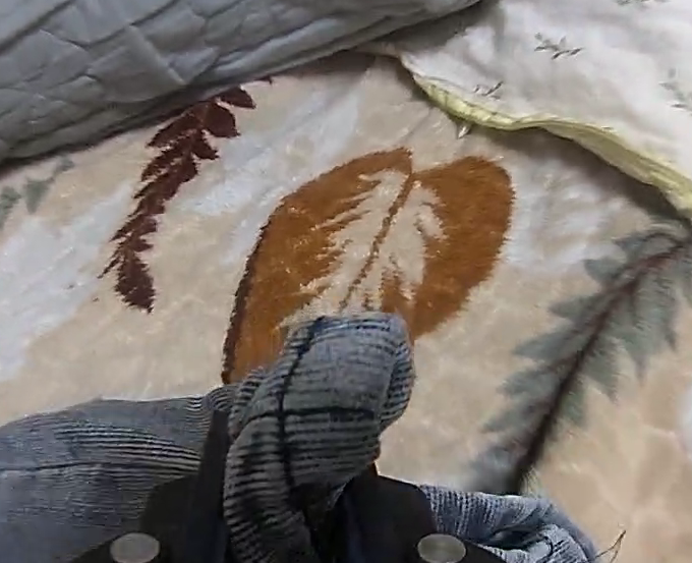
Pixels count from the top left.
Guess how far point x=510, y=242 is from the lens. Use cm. 27.6 centimeters
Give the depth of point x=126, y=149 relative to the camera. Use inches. 13.3 inches
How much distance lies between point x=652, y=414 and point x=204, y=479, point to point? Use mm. 179 millimeters
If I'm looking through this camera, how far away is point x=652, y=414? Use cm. 20.9 centimeters
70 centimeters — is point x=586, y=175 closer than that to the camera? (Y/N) Y
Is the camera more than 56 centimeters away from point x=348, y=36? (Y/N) N
